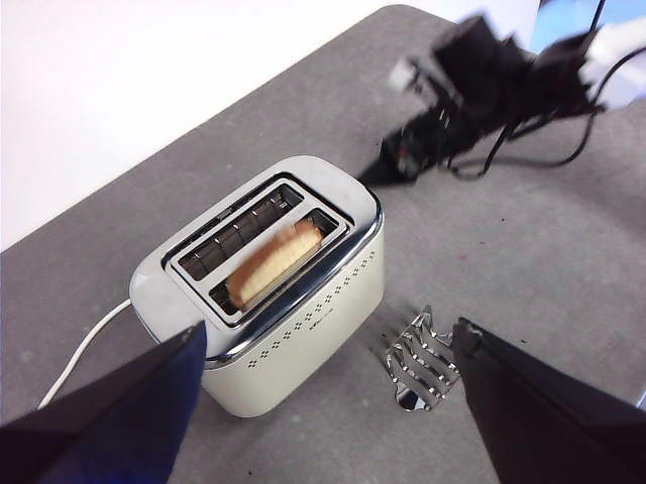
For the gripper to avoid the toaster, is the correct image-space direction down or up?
Up
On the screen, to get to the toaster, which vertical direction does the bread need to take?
Down
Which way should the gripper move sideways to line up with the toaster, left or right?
Left
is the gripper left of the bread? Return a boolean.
False
